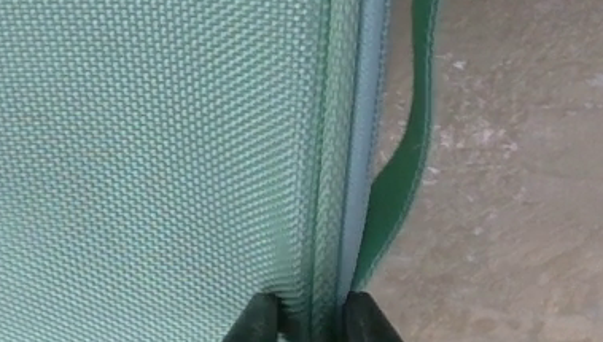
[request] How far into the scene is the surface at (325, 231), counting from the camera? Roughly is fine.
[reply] About 135 mm.
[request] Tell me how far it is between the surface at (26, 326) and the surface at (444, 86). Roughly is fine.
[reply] About 135 mm.
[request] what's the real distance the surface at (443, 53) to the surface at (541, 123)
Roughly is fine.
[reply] About 39 mm.
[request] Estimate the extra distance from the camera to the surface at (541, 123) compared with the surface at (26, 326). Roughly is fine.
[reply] About 60 mm.
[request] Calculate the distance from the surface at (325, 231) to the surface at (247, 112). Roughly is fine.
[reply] About 27 mm.
